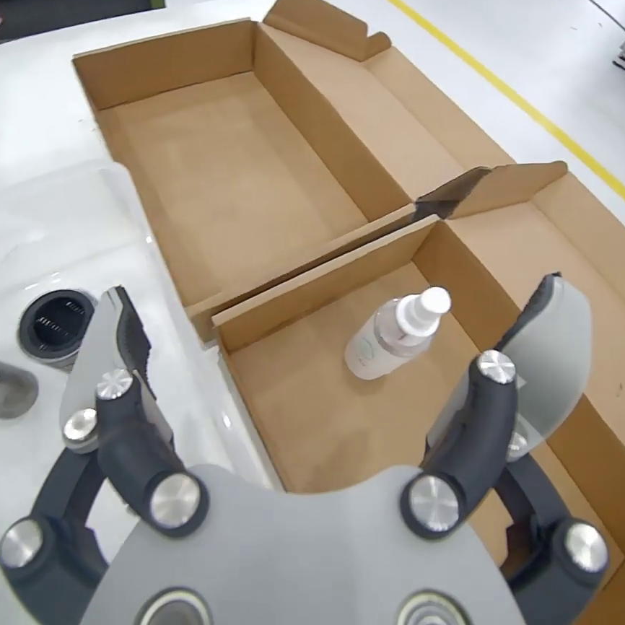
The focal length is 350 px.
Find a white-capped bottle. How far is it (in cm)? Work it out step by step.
Pixel: (400, 330)
Opposite edges: (383, 305), (414, 357)
Size in the image = √((414 − 383)² + (357 − 305)²) = 61 px
Actual size ≈ 3.7 cm
Depth = focal length × actual size ÷ size in the image = 350 × 3.7 ÷ 61 = 21.2 cm
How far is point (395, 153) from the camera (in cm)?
34.6
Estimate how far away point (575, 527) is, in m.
0.06
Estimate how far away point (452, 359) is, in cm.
30.8
